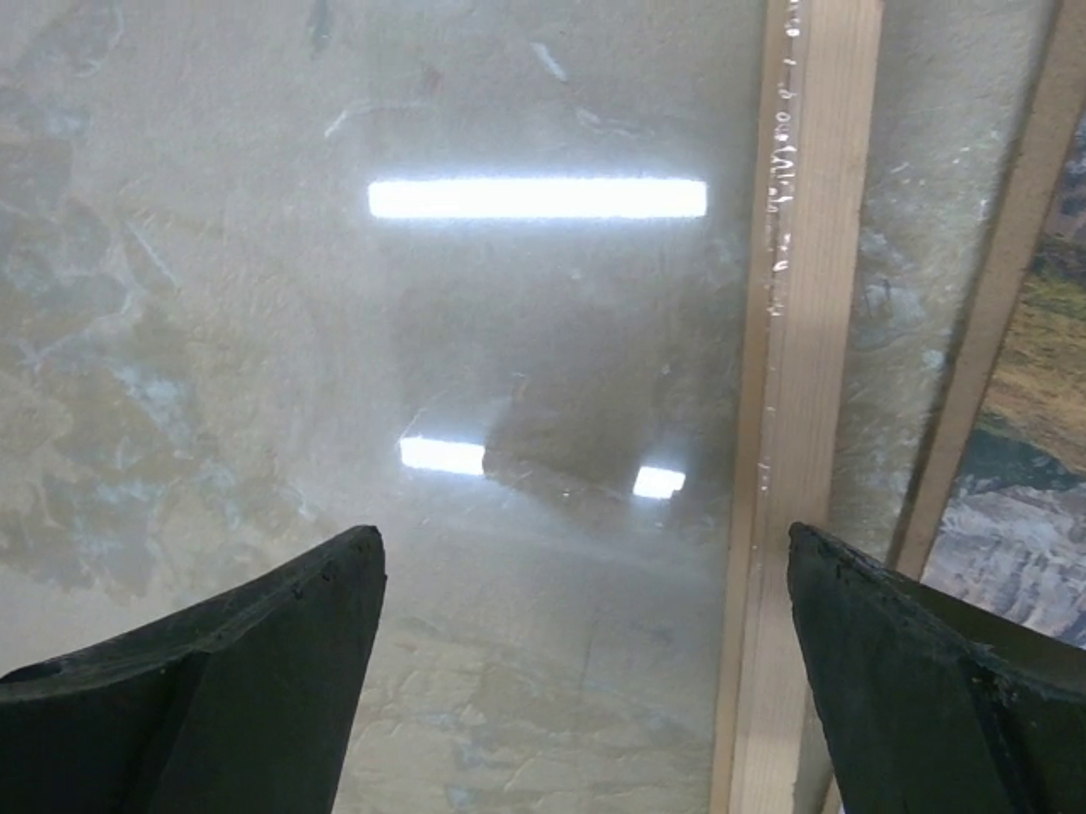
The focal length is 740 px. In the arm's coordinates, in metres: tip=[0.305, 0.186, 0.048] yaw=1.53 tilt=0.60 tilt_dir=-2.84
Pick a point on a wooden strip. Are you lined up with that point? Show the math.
Wooden strip: pixel (837, 43)
Spot straight below the gripper: (617, 491)
Offset right in the picture ≈ 0.043 m
Offset up in the picture ≈ 0.095 m
Picture right, in the arm's axes = (cos(yaw), sin(yaw)) = (cos(1.53), sin(1.53)) = (0.041, 0.999)
Picture up, in the arm's axes = (-sin(yaw), cos(yaw)) = (-0.999, 0.041)
Move = offset right × picture right + offset up × picture up = 0.043 × (0.041, 0.999) + 0.095 × (-0.999, 0.041) = (-0.093, 0.047) m
Goal = tip + move = (0.305, 0.186) + (-0.093, 0.047) = (0.212, 0.233) m
Length of the move = √((-0.093)² + 0.047²) = 0.104 m
Lined up (within 0.02 m)? 0.104 ≥ 0.02, so no
